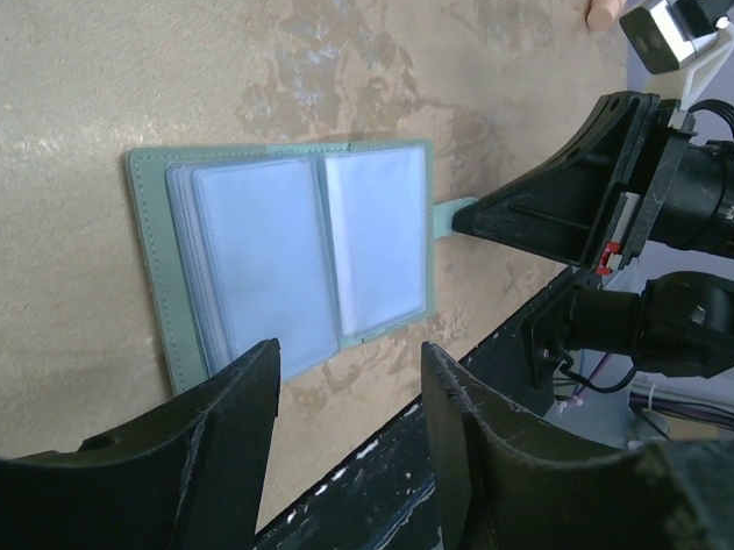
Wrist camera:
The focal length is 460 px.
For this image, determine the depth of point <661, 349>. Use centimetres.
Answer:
37.7 centimeters
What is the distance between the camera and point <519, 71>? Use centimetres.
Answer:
36.5 centimeters
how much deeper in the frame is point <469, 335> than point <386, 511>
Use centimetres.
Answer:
6.4 centimeters
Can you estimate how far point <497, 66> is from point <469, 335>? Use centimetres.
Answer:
20.4 centimeters
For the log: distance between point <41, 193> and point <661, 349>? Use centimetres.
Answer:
43.2 centimeters
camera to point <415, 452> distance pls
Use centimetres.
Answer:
29.7 centimeters
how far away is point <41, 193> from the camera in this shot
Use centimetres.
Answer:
14.0 centimeters
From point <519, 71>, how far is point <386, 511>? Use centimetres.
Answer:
34.2 centimeters
